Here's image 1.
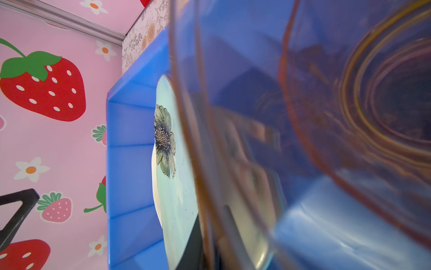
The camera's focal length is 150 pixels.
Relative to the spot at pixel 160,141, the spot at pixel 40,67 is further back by twenty-one centimetres.
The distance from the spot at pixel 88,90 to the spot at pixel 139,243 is fifty centimetres.
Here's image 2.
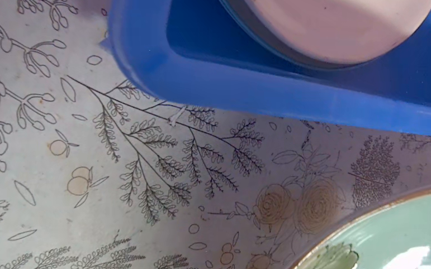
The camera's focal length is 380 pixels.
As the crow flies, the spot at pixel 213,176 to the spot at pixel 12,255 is ten centimetres.
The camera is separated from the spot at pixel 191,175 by twenty-two centimetres.
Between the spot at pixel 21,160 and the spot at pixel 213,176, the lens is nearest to the spot at pixel 21,160.
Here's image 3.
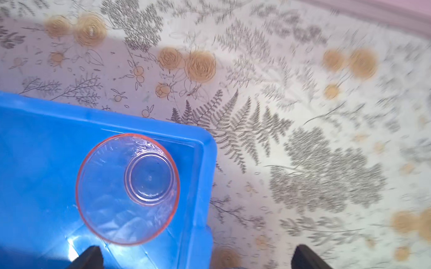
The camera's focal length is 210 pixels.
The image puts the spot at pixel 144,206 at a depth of sixteen centimetres.
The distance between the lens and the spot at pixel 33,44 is twenty-five centimetres.
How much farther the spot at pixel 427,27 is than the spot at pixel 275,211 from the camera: four centimetres.
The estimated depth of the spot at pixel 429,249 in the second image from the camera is seventeen centimetres.
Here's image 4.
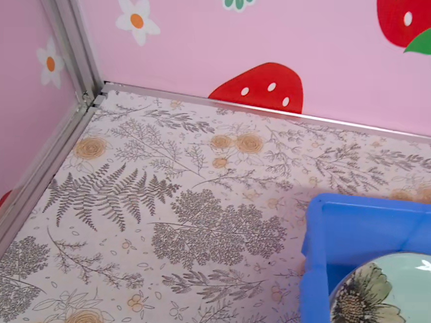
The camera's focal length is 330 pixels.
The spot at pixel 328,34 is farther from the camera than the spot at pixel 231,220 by nine centimetres.
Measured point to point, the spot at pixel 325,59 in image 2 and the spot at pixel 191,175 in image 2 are ten centimetres apart.
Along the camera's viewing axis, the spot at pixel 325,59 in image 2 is twenty centimetres out.
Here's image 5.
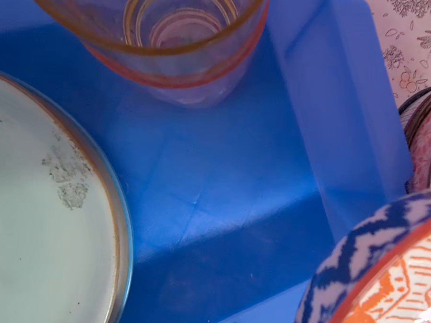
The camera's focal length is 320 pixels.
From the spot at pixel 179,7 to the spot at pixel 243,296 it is nineteen centimetres.
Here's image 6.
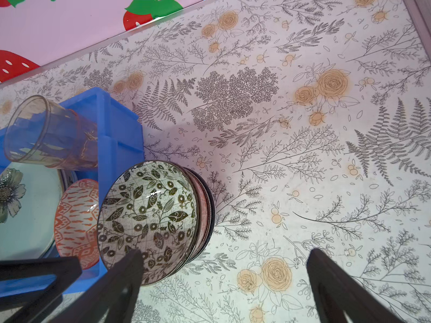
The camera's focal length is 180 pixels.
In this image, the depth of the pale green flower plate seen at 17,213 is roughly thirty-seven centimetres.
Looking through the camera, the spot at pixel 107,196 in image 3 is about sixteen centimetres away.
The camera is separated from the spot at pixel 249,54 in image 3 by twenty-eight centimetres.
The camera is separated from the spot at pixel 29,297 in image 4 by thirty-four centimetres.
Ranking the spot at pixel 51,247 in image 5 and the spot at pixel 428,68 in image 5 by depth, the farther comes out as the spot at pixel 428,68 in image 5.
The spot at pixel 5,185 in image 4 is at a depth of forty-seven centimetres.
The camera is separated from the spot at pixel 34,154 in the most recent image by twenty-three centimetres.
